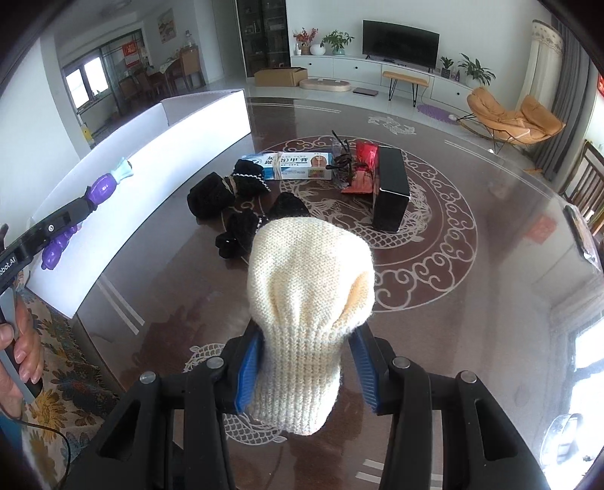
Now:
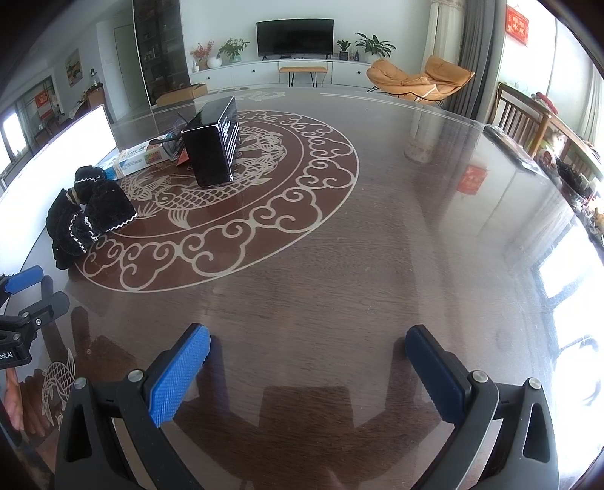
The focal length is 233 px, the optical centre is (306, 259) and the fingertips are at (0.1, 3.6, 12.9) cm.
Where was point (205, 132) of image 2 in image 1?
[400, 198]
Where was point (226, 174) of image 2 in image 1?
[397, 227]
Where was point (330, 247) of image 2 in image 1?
[457, 307]
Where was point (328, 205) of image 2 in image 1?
[458, 274]
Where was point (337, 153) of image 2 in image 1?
[464, 225]
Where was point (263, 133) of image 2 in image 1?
[411, 184]
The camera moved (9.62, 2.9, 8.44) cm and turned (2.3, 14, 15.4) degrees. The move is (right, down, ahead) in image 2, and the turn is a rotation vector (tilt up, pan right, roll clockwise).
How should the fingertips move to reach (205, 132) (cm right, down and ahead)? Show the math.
In image 1: (400, 198)
Lens distortion: too large to triangulate
Estimated depth ≈ 14.6 cm
Right of the camera ≈ -7.7 cm
Down from the camera ≈ -9.7 cm
Offset = (right, down, depth) - fingertips = (-7.7, -9.7, 14.6) - (0.1, 3.6, 12.9) = (-7.8, -13.3, 1.7) cm
Between the fingers? no
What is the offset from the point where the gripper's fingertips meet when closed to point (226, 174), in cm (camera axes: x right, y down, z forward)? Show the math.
In image 1: (397, 227)
Lens distortion: too large to triangulate
Estimated depth ≈ 18.1 cm
Right of the camera ≈ -6.8 cm
Down from the camera ≈ -7.2 cm
Offset = (right, down, depth) - fingertips = (-6.8, -7.2, 18.1) - (0.1, 3.6, 12.9) = (-6.9, -10.8, 5.2) cm
Between the fingers? no
